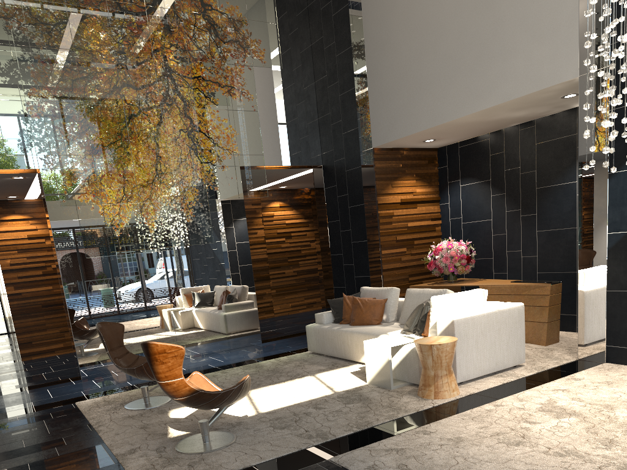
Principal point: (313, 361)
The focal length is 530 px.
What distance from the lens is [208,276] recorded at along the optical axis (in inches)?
320

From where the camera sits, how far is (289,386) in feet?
19.0

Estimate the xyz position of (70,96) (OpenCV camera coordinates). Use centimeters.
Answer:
(-278, -303, 604)

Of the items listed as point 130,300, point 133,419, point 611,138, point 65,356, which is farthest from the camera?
point 65,356

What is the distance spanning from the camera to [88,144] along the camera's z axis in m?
6.20

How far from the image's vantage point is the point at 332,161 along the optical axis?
8660 millimetres

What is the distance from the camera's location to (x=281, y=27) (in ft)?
27.0

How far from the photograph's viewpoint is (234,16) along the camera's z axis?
690cm

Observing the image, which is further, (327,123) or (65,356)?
(65,356)

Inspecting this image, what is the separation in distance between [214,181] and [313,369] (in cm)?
288

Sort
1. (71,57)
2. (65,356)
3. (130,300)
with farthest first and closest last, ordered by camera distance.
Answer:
(65,356), (130,300), (71,57)

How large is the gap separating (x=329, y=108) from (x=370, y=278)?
2809 millimetres

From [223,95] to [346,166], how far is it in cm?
227

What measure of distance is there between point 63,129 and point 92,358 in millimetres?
2958

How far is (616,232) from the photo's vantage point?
506cm

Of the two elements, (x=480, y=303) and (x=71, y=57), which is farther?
(x=71, y=57)

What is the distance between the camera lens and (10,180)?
7.37m

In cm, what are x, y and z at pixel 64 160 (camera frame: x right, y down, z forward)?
(-287, -233, 609)

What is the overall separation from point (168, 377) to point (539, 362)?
3.94m

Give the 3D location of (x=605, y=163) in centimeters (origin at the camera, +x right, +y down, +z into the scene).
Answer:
(200, -137, 363)

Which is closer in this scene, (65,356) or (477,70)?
(477,70)

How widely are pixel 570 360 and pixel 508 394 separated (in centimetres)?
138

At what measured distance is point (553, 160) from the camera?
6811mm
